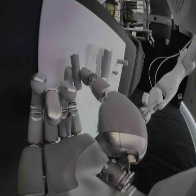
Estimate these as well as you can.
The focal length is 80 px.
pixel column 128, row 28 or pixel column 45, row 69 farther away: pixel column 128, row 28
depth order pixel column 137, row 51 vs pixel column 56, row 10 - farther: pixel column 137, row 51
deeper object, pixel column 45, row 17 vs pixel column 138, row 74: pixel column 138, row 74
pixel column 101, row 43 depth value: 19 cm
